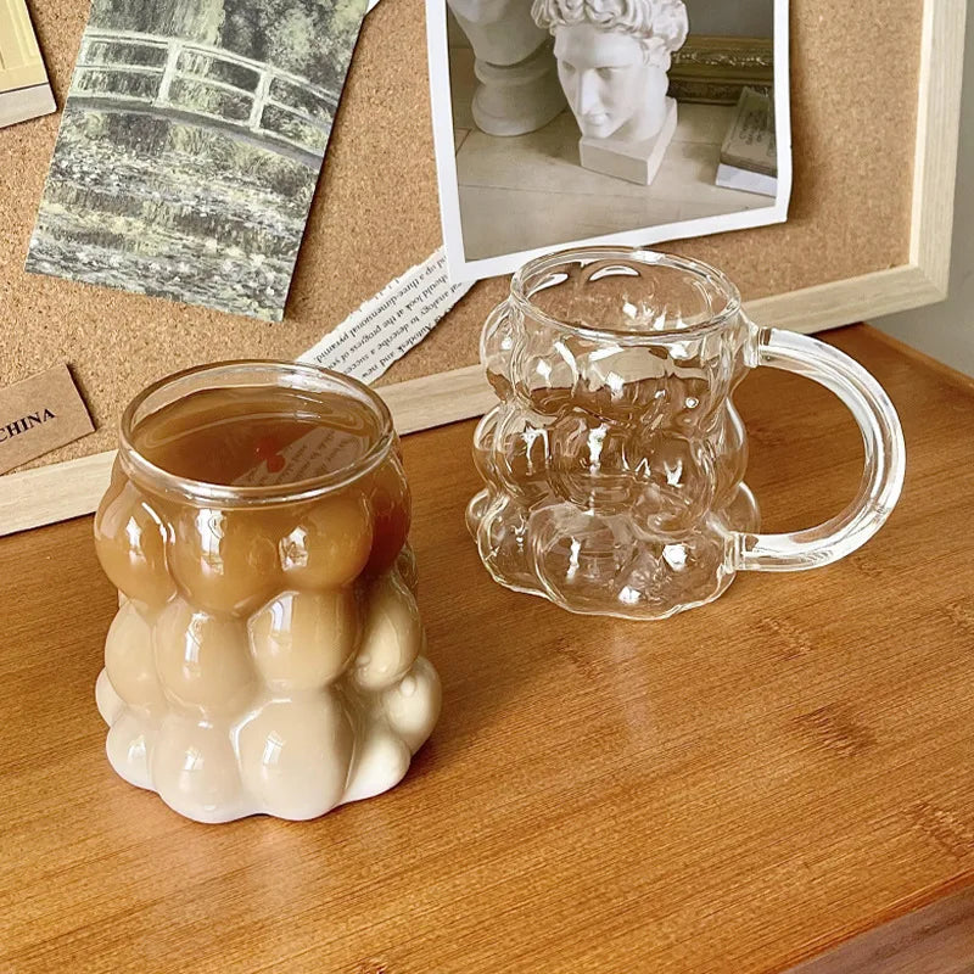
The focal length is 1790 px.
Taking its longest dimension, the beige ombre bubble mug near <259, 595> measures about four inches.
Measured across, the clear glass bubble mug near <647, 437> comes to five inches.
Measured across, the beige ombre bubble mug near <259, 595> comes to three inches.
